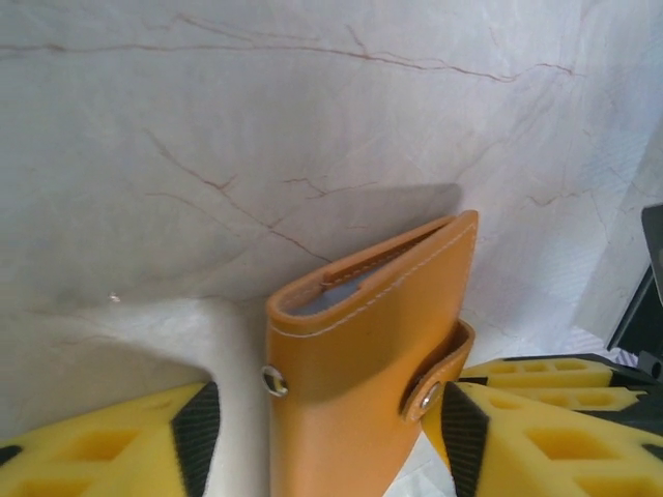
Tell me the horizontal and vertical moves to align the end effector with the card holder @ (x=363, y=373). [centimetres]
That's 0.8cm to the right and 0.6cm up.
